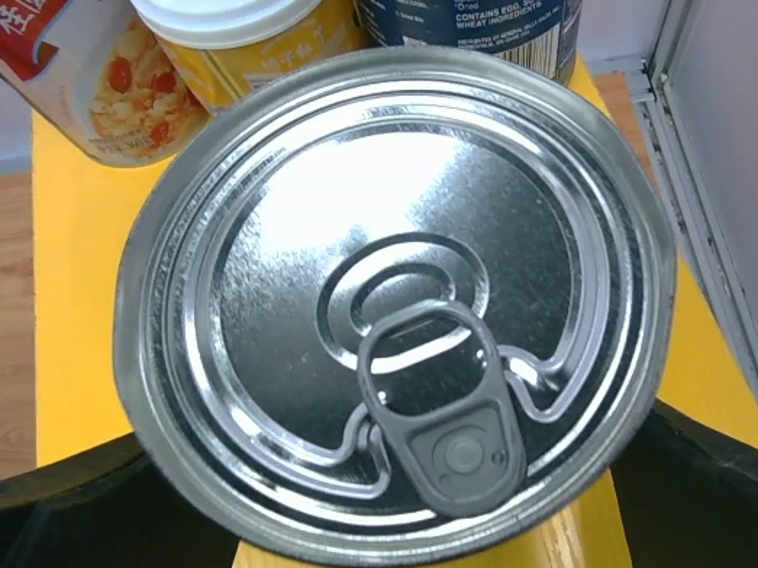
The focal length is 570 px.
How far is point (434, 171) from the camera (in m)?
0.088
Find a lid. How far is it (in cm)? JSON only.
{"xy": [397, 278], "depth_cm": 8.5}
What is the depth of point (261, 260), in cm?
8.4
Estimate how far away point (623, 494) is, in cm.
13.3
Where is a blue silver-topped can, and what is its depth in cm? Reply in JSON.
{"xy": [519, 18], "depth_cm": 17.6}
